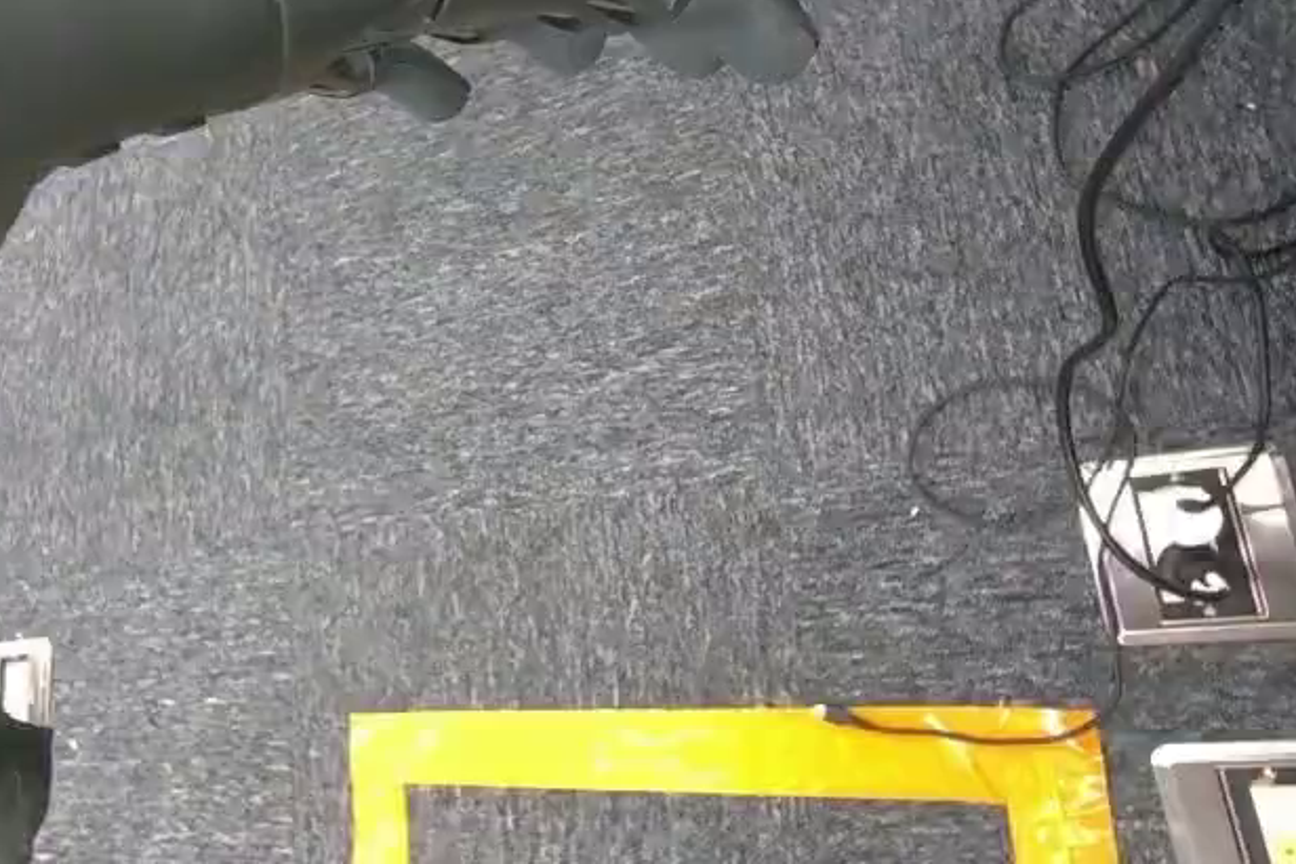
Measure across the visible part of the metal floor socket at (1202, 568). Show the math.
Real span ≈ 11.1 cm
Endpoints: (1191, 453), (1210, 641)
Span in pixels = √((1210 - 1191)² + (641 - 453)²) = 189 px
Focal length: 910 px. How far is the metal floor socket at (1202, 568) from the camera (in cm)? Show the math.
Depth = focal length · real span / span in pixels = 910 · 11.1 / 189 = 53.4 cm
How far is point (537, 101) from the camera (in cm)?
82.3
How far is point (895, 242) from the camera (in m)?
0.66
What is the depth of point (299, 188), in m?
0.94
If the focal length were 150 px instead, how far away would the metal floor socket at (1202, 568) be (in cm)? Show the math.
Depth = focal length · real span / span in pixels = 150 · 11.1 / 189 = 8.8 cm
